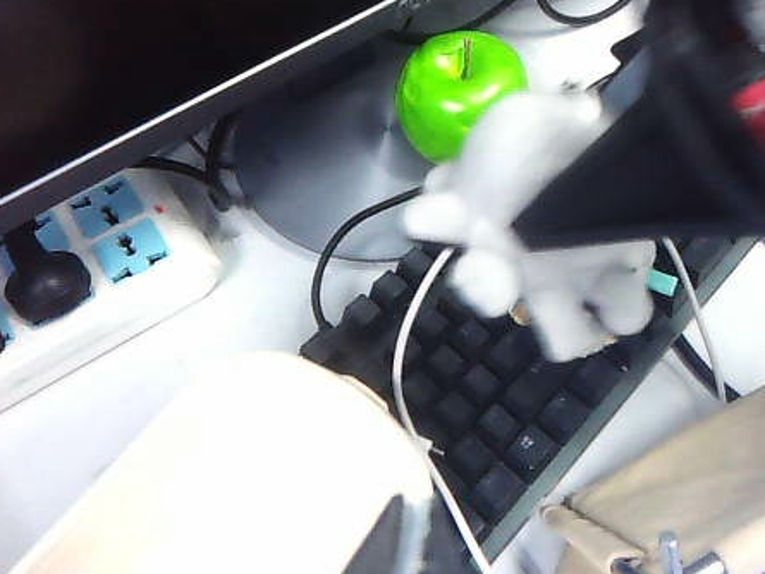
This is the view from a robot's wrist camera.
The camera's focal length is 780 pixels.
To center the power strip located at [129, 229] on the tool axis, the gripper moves 0.197 m left and 0.150 m down.
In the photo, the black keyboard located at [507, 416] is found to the right of the gripper.
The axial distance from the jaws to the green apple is 0.364 m.
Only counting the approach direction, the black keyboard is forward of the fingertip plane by 0.207 m.
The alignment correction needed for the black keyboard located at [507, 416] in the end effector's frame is 0.015 m right and 0.190 m down.
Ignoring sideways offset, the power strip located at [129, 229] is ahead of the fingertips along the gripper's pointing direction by 0.310 m.
